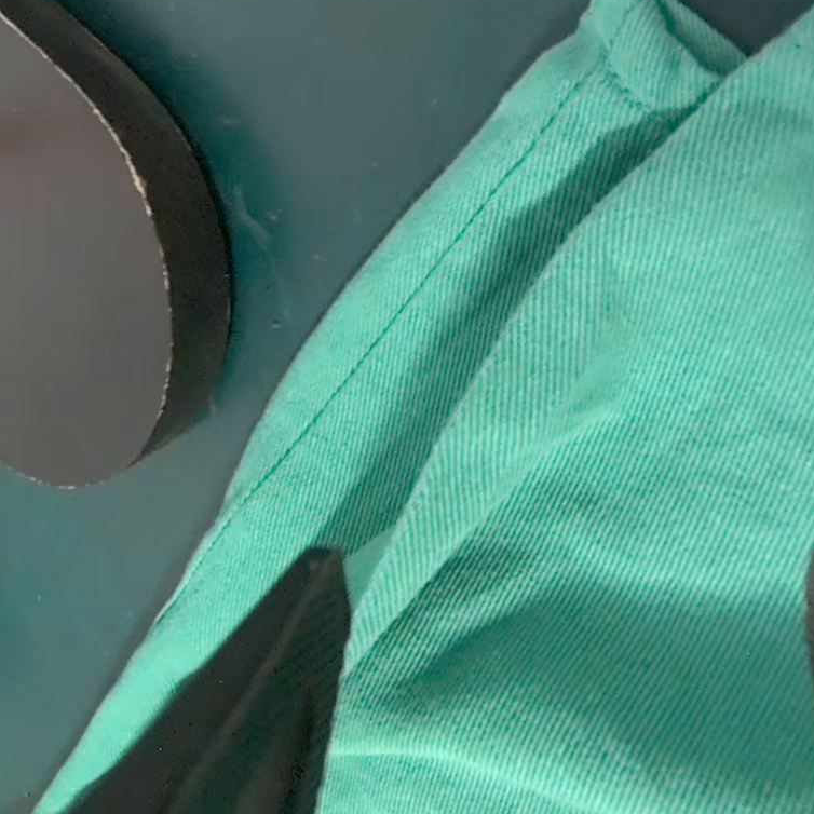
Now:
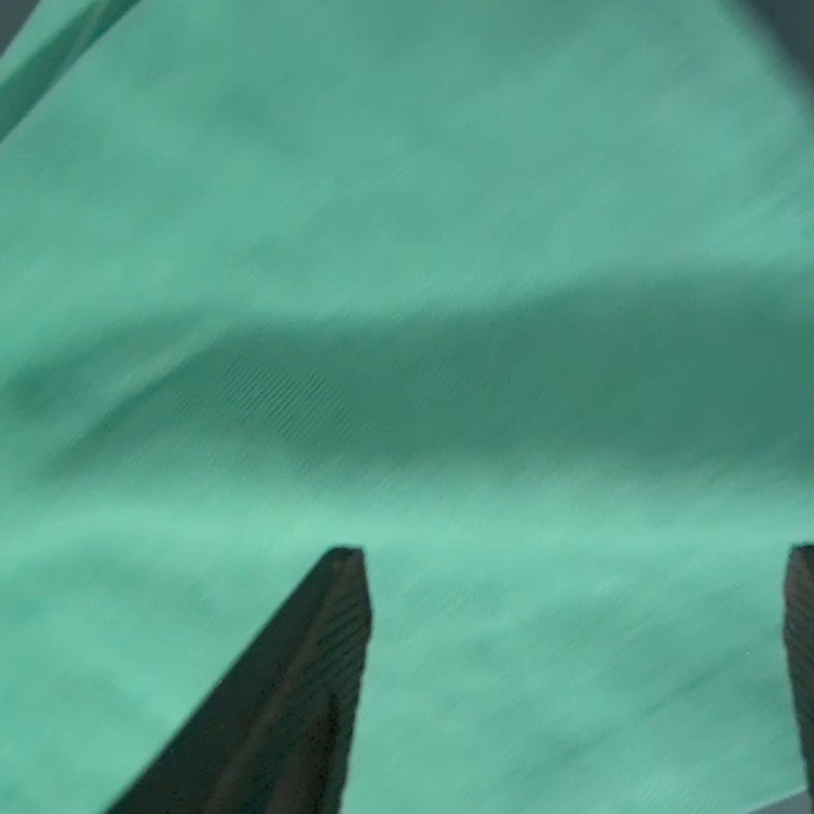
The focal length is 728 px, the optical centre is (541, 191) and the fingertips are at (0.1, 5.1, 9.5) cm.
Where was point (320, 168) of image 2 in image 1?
[657, 440]
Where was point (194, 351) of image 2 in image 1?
[516, 599]
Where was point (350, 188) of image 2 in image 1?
[689, 463]
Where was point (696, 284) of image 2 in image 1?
out of view
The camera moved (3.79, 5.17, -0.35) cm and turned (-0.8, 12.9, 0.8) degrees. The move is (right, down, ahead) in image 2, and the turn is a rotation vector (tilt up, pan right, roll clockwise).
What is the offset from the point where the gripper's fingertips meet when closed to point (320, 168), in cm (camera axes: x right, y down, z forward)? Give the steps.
Match in image 1: (657, 440)
Lens distortion: small
Corrected for the turn = (657, 440) rotated by (0.8, -12.9, -0.8) degrees = (495, 426)
Shift in y = 426 - 168 = 258 px
Pixels from centre = 426 - 191 = 235 px
Depth = (focal length * move down - pixels from centre * move ahead) / shift = (728 * 5.17 - 235 * (-0.35)) / 258 = (3763.76 - (-82.25)) / 258 = 3846.01 / 258 = 14.9 cm
Right of the camera = (x - centre x) * depth / focal length = (320 - 541) * 14.9 / 728 = -4.5 cm
Down from the camera = (y - centre y) * depth / focal length = (168 - 191) * 14.9 / 728 = -0.5 cm
Offset = (right, down, depth) - fingertips = (-4.5, -0.5, 14.9) - (0.1, 5.1, 9.5) = (-4.6, -5.6, 5.4) cm
Between the fingers? no
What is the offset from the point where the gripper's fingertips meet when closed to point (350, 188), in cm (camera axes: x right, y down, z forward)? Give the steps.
Match in image 1: (689, 463)
Lens distortion: small
Corrected for the turn = (689, 463) rotated by (0.8, -12.9, -0.8) degrees = (526, 445)
Shift in y = 445 - 188 = 257 px
Pixels from centre = 445 - 191 = 254 px
Depth = (focal length * move down - pixels from centre * move ahead) / shift = (728 * 5.17 - 254 * (-0.35)) / 257 = (3763.76 - (-88.9)) / 257 = 3852.66 / 257 = 15.0 cm
Right of the camera = (x - centre x) * depth / focal length = (350 - 541) * 15.0 / 728 = -3.9 cm
Down from the camera = (y - centre y) * depth / focal length = (188 - 191) * 15.0 / 728 = -0.1 cm
Offset = (right, down, depth) - fingertips = (-3.9, -0.1, 15.0) - (0.1, 5.1, 9.5) = (-4.0, -5.2, 5.5) cm
Between the fingers? no
